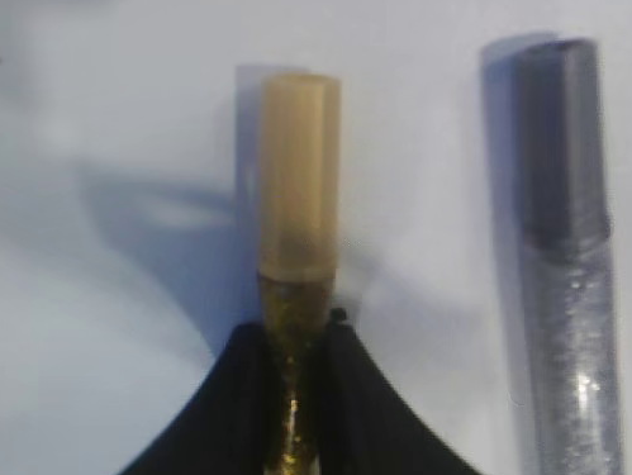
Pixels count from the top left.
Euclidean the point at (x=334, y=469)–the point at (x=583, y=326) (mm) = 57
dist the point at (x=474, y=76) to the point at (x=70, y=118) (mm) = 67
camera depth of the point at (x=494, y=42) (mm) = 102
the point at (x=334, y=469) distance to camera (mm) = 100
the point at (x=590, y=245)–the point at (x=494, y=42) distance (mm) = 42
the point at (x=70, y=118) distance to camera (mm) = 100
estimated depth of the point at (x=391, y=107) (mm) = 104
